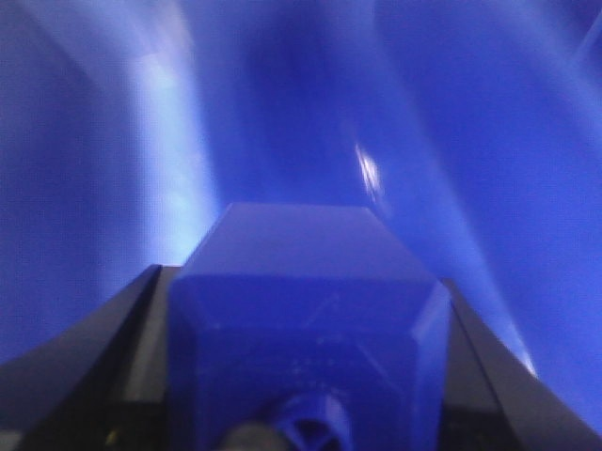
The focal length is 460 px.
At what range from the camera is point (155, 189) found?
39.1cm

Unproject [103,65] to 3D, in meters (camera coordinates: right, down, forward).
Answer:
(-0.176, -0.132, 0.439)

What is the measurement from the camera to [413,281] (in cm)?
7.3

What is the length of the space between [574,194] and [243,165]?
24.7 centimetres

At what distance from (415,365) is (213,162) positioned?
0.35 m

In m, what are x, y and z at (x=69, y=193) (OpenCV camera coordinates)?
(-0.182, -0.010, 0.383)

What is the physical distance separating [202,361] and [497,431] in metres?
0.04

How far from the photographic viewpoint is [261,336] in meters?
0.07

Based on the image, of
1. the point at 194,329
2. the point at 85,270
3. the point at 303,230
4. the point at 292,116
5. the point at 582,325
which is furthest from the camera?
the point at 292,116

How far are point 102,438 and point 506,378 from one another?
0.07 m

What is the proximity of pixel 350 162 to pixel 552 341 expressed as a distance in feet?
0.64

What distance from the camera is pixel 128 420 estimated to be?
0.07 meters

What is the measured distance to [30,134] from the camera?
1.148 ft

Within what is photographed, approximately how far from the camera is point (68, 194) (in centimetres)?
38.1

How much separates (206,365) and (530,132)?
344 mm

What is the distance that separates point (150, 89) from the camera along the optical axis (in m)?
0.44

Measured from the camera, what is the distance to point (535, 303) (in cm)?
28.9

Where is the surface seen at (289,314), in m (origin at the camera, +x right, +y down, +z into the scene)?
(0.000, 0.016, 0.067)

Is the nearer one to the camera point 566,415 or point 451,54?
point 566,415

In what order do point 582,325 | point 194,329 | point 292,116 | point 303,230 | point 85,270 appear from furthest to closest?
point 292,116
point 85,270
point 582,325
point 303,230
point 194,329

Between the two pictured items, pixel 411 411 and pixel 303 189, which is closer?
pixel 411 411

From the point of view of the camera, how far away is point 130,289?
0.329ft

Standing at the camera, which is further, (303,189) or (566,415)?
(303,189)
